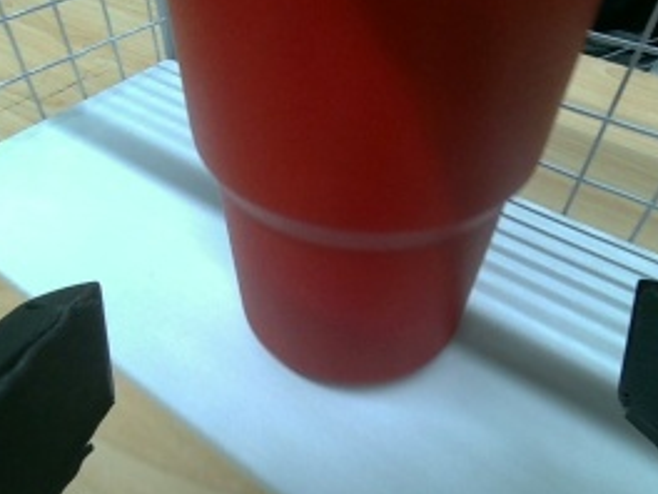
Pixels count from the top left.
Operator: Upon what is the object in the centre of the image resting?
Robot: A flat white surface
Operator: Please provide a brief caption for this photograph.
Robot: Red cup between gripper fingers
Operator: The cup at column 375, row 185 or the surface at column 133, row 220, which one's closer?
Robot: The closer one is the cup at column 375, row 185.
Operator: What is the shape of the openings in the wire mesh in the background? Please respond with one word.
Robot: Rectangular
